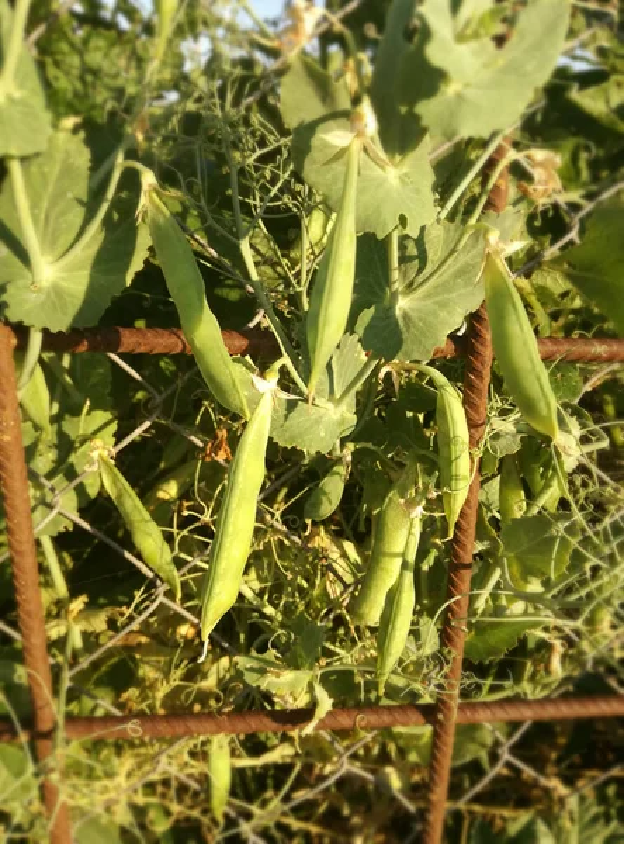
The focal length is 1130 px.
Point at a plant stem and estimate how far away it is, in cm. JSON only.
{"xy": [255, 275], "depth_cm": 36.4}
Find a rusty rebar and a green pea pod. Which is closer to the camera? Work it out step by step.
Rusty rebar: pixel (457, 577), depth: about 42.0 cm
Green pea pod: pixel (238, 518), depth: about 35.9 cm
Compare the depths: 35.9 < 42.0
Closer to the camera: green pea pod
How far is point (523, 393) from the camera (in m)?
0.344
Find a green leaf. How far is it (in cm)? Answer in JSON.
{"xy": [329, 163], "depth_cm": 32.7}
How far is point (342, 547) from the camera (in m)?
0.449
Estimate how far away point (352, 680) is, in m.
0.462
